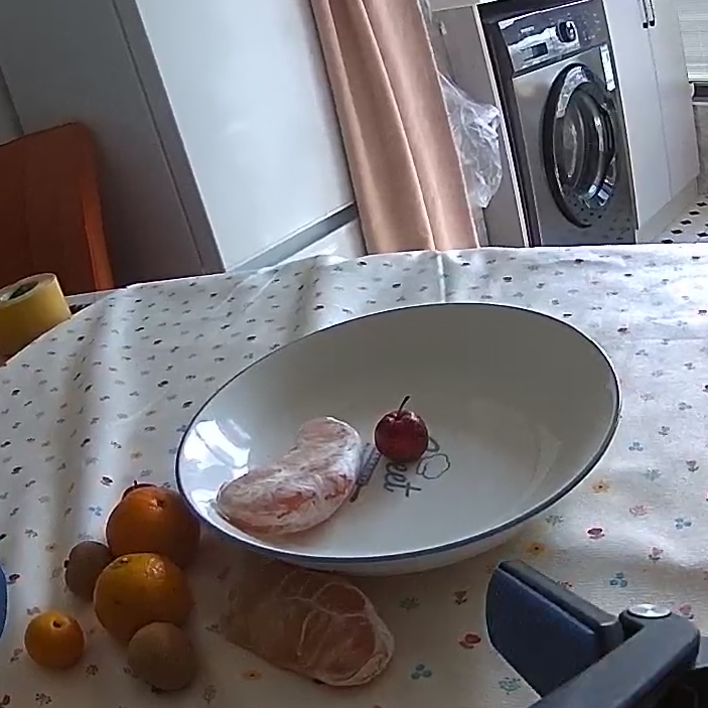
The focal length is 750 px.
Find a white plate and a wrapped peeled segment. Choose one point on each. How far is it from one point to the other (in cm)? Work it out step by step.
White plate: at (504, 383), depth ≈ 36.6 cm
Wrapped peeled segment: at (310, 622), depth ≈ 26.4 cm
Difference across the image ≈ 13.9 cm
Depth difference = 36.6 - 26.4 = 10.2 cm
Total distance = sqrt(difference across the image^2 + depth difference^2) = sqrt(13.9^2 + 10.2^2) = 17.2 cm
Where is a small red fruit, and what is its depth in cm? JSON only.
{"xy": [400, 434], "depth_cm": 34.6}
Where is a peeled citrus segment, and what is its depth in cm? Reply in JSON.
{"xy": [291, 489], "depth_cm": 31.5}
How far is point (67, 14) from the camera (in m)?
1.135
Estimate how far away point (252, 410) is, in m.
0.398
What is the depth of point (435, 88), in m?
1.297
